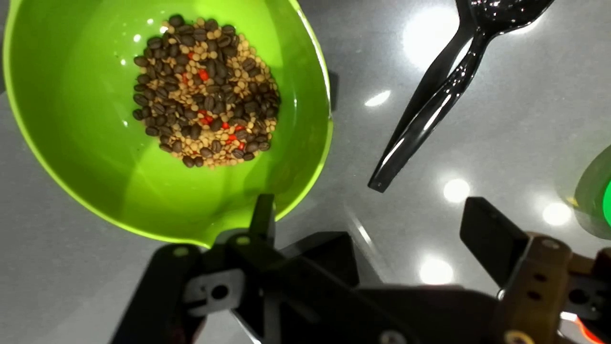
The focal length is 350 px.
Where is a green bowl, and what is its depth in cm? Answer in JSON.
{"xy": [75, 41], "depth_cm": 22.9}
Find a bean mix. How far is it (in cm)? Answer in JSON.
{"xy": [206, 97], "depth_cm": 27.4}
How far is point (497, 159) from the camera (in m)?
0.312
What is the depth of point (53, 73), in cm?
22.4
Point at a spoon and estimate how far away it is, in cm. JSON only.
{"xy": [501, 16], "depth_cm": 24.6}
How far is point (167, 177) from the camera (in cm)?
29.1
